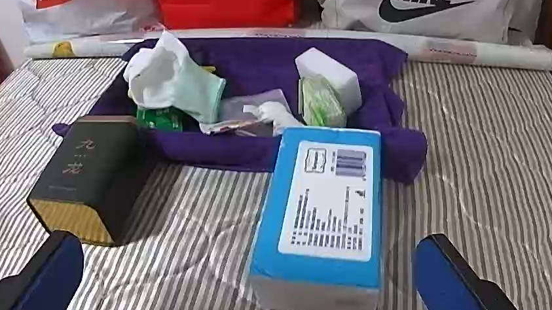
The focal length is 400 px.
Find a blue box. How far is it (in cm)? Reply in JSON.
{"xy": [315, 259], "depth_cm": 25.8}
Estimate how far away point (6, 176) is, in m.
0.44
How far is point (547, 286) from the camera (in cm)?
25.9
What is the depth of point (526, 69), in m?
0.50
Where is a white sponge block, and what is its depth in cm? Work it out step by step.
Location: (312, 61)
Edge pixels: (301, 54), (361, 101)
Apparent size = √((361 - 301)² + (101 - 54)²) = 76 px
Actual size ≈ 9.0 cm
Depth = focal length · actual size / apparent size = 400 · 9.0 / 76 = 47.4 cm
